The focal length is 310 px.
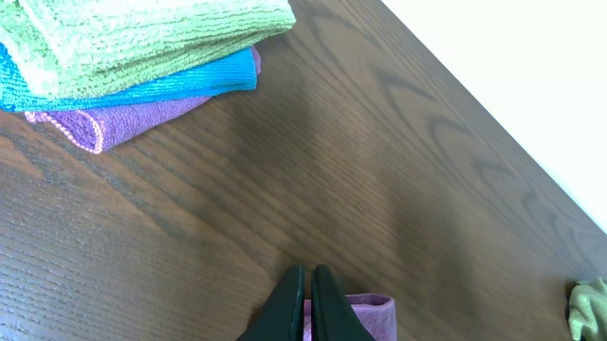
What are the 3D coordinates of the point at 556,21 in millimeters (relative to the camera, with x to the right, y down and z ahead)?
(299, -179, 363)

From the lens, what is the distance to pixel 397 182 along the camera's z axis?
0.34 metres

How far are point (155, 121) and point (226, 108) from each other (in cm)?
6.5

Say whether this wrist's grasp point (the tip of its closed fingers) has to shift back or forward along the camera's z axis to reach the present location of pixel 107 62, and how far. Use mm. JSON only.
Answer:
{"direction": "forward", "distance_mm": 34}

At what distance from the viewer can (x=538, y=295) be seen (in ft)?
1.50

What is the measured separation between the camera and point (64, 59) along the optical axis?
0.398 feet

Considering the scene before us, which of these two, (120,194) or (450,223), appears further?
(450,223)

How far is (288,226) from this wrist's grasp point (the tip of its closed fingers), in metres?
0.17

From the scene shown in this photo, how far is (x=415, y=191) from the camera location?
35.1cm

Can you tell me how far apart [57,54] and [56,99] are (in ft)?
0.12

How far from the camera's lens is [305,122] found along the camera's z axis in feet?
0.94

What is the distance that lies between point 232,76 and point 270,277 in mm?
154

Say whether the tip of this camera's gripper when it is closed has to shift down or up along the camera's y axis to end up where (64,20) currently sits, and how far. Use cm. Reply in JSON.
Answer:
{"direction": "up", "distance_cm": 9.5}

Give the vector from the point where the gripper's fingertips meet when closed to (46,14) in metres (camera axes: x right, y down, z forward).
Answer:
(-0.101, -0.095, 0.025)

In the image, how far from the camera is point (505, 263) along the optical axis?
1.395 feet

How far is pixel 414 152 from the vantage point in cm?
36.2

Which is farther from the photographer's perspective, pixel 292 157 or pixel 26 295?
pixel 292 157

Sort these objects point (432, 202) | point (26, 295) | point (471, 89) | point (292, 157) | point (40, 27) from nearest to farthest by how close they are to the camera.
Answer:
point (40, 27) < point (26, 295) < point (292, 157) < point (432, 202) < point (471, 89)

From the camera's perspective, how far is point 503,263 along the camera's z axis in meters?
0.42

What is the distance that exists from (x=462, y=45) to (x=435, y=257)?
27.9 cm

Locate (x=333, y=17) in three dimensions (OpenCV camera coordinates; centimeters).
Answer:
(3.0, -16.5, 32.9)

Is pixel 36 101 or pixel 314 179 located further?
pixel 314 179

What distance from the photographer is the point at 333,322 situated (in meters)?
0.06

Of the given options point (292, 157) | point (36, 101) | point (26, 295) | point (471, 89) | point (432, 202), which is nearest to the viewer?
point (36, 101)

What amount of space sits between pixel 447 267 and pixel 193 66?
1.114 feet

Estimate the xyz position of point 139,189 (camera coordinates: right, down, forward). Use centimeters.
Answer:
(-11.1, 1.2, 20.5)

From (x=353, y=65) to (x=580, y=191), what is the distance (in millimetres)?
544
